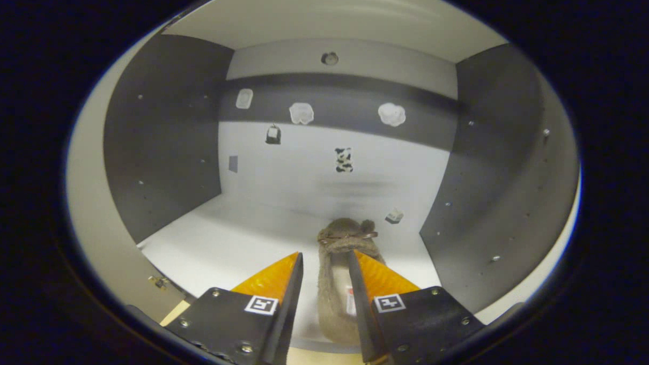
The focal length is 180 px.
Pixel (235, 186) from pixel (397, 98), distance, in inches? Just the number.
16.2
How much farther from the viewer is pixel (249, 159) than pixel (397, 98), in inches? Just the number.
3.9
What is the direct line distance between pixel (453, 106) and pixel (231, 103), in inches? Just the number.
18.0
Checking: how far is pixel (235, 186) from my camera right now, in inches? Just the number.
15.1
